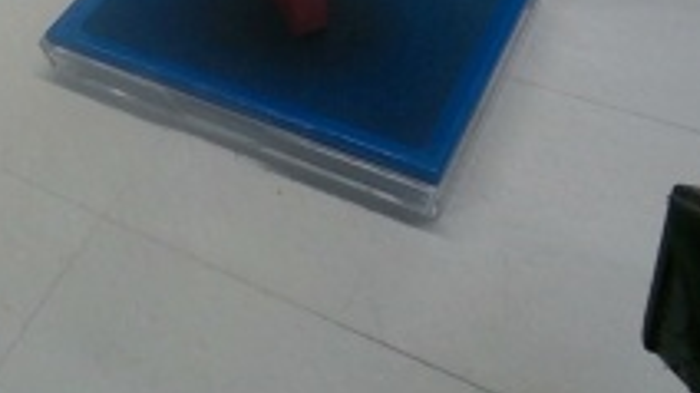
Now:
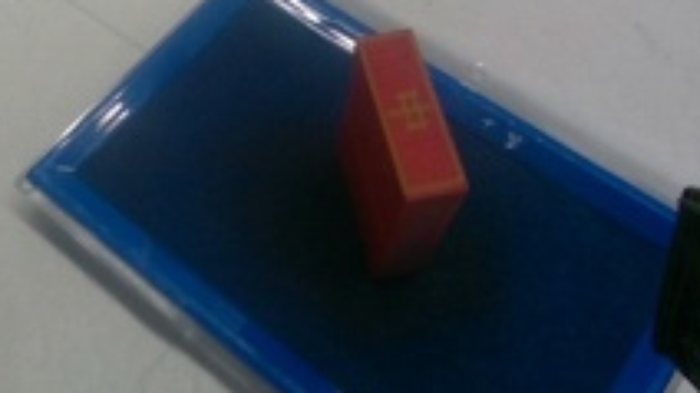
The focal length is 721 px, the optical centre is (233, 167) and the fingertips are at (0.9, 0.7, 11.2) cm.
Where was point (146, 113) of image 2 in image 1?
out of view
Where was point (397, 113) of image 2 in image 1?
out of view
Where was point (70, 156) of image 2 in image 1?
[76, 16]
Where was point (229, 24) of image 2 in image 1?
out of view
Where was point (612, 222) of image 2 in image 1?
out of view
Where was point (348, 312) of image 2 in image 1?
[282, 59]
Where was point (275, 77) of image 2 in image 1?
out of view
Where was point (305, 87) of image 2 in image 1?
out of view
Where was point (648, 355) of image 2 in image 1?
[490, 32]
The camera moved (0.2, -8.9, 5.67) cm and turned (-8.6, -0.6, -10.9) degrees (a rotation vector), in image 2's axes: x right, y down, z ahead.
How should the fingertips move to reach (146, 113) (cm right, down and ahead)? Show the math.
Match in image 1: out of view, so can't triangulate
Estimated depth ~ 17.2 cm
Right of the camera = (x - centre x) * depth / focal length = (146 - 233) * 17.2 / 721 = -2.1 cm
Down from the camera = (y - centre y) * depth / focal length = (113 - 167) * 17.2 / 721 = -1.3 cm
Offset = (right, down, depth) - fingertips = (-2.1, -1.3, 17.2) - (0.9, 0.7, 11.2) = (-3.0, -2.0, 6.0) cm
Between the fingers? no
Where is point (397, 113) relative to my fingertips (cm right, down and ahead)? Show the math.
Match in image 1: out of view, so can't triangulate
Estimated depth ~ 11.9 cm
Right of the camera = (x - centre x) * depth / focal length = (397 - 233) * 11.9 / 721 = 2.7 cm
Down from the camera = (y - centre y) * depth / focal length = (113 - 167) * 11.9 / 721 = -0.9 cm
Offset = (right, down, depth) - fingertips = (2.7, -0.9, 11.9) - (0.9, 0.7, 11.2) = (1.8, -1.6, 0.7) cm
Between the fingers? maybe
